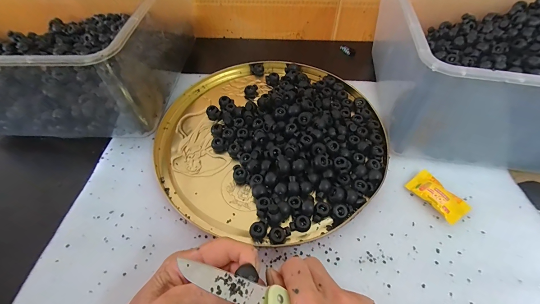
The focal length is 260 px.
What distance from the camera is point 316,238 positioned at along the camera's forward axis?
0.28 m

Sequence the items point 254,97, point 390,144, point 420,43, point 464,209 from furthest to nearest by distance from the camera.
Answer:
point 254,97, point 390,144, point 464,209, point 420,43

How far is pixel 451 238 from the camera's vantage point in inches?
10.79

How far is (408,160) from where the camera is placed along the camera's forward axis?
331 millimetres

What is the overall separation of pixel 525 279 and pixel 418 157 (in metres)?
0.15

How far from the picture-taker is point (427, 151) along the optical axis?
13.34 inches

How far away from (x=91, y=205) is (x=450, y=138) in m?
0.45

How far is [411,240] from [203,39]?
479 millimetres

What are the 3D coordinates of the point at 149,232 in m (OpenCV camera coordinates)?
(-0.130, 0.086, 0.284)

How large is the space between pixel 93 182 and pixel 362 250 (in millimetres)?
320

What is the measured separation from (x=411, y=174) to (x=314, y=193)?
0.12 m

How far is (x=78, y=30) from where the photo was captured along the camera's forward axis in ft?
1.33

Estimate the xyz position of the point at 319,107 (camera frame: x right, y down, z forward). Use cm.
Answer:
(7.0, -6.3, 37.2)

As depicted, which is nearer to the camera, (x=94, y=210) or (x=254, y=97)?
(x=94, y=210)

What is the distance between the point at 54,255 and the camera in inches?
10.47

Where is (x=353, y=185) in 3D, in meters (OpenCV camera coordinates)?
(0.095, 0.038, 0.300)

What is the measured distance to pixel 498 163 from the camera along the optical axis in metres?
0.33

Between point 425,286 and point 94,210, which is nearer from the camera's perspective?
point 425,286

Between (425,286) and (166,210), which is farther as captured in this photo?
(166,210)

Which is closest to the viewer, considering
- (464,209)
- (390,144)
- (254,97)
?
(464,209)

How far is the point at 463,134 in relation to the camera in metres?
0.35

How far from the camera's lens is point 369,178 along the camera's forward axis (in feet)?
1.00

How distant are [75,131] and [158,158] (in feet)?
0.38
